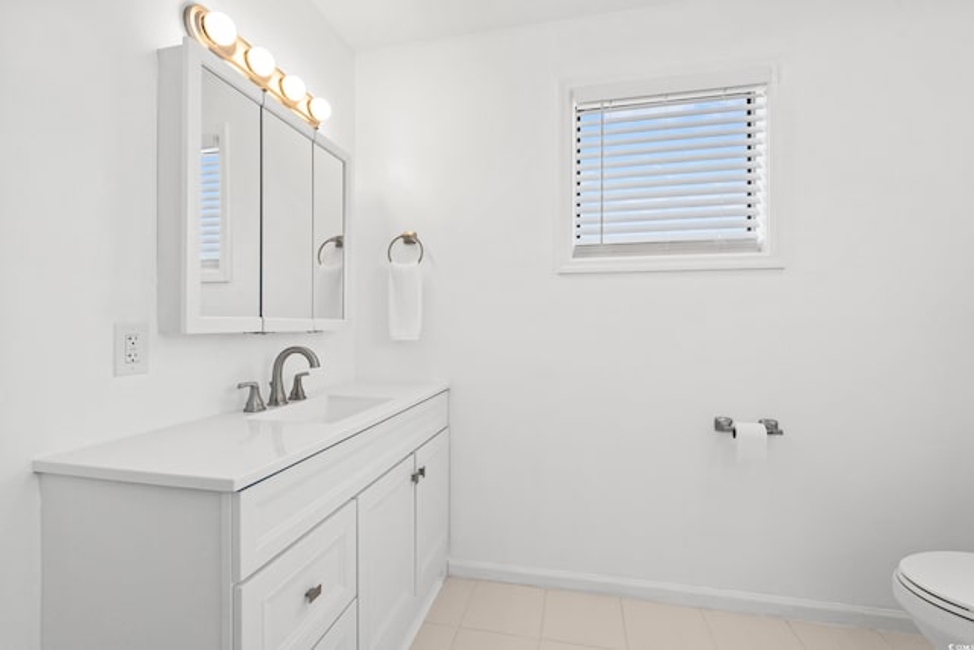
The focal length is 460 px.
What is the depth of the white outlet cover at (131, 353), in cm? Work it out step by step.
Edge pixels: (131, 323), (131, 375)
Physical span: about 12.3 cm
Span in pixels = 375 - 323 = 52 px
Distance from the camera = focal length * physical span / span in pixels = 460 * 12.3 / 52 = 108.8 cm
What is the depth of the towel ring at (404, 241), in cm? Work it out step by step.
Edge pixels: (386, 248), (424, 248)
Physical span: about 16.4 cm
Span in pixels = 424 - 386 = 38 px
Distance from the camera = focal length * physical span / span in pixels = 460 * 16.4 / 38 = 198.5 cm
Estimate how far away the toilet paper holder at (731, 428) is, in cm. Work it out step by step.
Edge pixels: (713, 427), (783, 430)
Physical span: about 26.3 cm
Span in pixels = sqrt((783 - 713)^2 + (430 - 427)^2) = 70 px
Distance from the camera = focal length * physical span / span in pixels = 460 * 26.3 / 70 = 172.8 cm
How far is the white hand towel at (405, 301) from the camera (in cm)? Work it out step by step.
Edge pixels: (405, 263), (405, 341)
Physical span: about 33.0 cm
Span in pixels = 341 - 263 = 78 px
Distance from the camera = focal length * physical span / span in pixels = 460 * 33.0 / 78 = 194.6 cm
